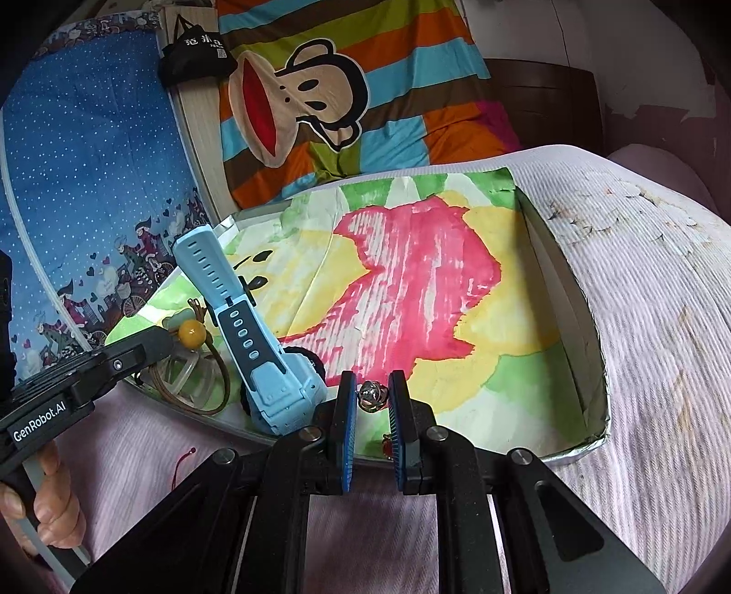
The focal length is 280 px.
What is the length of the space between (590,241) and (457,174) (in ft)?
0.47

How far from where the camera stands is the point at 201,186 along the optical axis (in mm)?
1020

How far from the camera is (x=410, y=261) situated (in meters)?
0.23

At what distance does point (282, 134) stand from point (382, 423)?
126.7cm

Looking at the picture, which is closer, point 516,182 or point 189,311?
point 189,311

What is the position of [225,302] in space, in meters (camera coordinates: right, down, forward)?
(-0.072, -0.003, 0.129)

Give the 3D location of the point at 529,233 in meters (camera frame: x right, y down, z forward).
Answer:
(0.136, -0.063, 0.202)

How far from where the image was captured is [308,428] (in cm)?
8.1

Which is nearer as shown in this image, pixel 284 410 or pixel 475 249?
pixel 284 410

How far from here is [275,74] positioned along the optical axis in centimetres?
95.5

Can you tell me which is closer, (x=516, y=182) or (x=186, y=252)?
(x=186, y=252)

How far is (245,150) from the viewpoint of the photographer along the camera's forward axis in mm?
1077

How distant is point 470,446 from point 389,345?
3.98 inches

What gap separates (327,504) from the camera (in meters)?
0.10

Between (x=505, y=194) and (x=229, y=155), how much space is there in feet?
4.38

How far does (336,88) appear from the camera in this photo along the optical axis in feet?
3.37

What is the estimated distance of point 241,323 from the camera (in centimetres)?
12.3
